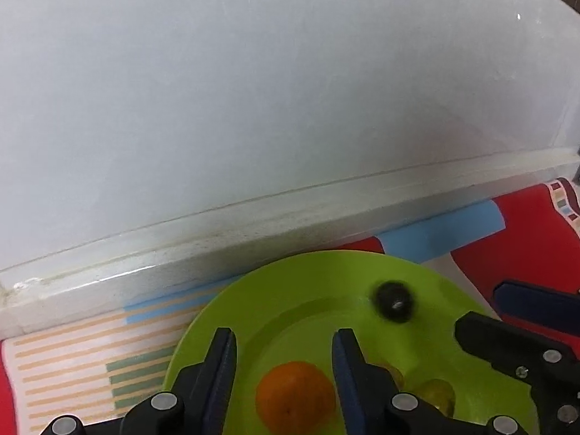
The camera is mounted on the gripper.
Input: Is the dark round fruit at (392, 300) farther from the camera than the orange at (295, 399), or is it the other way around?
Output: The dark round fruit.
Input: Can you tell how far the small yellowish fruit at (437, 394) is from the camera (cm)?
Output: 15.8 cm.
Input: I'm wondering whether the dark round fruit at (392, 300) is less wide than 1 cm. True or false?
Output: False.
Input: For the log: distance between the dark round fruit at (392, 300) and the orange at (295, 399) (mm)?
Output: 102 mm.
